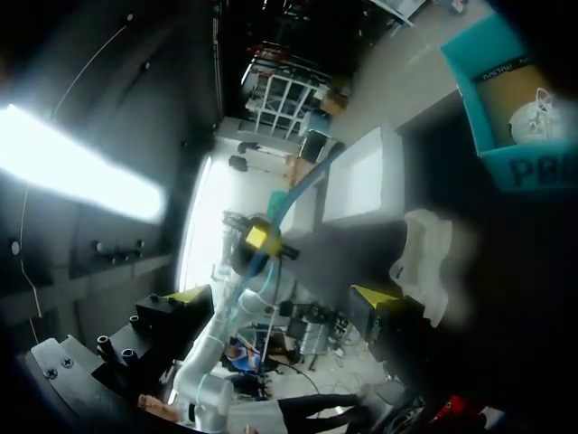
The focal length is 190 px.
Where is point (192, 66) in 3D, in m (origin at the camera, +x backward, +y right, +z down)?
(-2.552, -1.775, -2.980)

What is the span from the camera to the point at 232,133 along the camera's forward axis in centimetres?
475.3

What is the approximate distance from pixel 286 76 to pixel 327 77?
2.417 feet

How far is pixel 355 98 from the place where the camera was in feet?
8.14

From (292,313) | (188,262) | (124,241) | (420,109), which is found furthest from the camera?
(188,262)

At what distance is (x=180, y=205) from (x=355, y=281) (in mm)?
4721

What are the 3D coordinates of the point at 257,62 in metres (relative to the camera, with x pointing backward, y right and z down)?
(-2.297, -0.403, -2.485)

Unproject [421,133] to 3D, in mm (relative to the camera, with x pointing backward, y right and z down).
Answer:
(-422, 417, -255)

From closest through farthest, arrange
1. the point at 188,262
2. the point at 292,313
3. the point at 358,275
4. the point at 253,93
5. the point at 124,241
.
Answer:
the point at 358,275, the point at 292,313, the point at 124,241, the point at 253,93, the point at 188,262

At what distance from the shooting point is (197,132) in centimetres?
451.4

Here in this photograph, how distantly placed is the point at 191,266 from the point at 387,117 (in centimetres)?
492.7

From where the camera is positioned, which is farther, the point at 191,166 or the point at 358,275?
the point at 191,166

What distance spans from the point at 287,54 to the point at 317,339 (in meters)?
4.24

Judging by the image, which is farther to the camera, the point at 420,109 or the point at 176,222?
the point at 176,222

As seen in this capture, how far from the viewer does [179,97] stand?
2889 mm

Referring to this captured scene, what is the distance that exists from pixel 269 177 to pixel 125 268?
3878 mm

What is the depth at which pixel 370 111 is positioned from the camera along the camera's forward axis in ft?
6.61

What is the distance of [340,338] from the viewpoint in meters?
1.65

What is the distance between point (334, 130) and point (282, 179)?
82.24 inches

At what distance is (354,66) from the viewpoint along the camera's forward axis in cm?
256.2

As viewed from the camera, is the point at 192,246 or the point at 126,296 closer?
the point at 126,296

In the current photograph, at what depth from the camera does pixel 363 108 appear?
86.87 inches

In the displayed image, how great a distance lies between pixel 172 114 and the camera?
3007mm
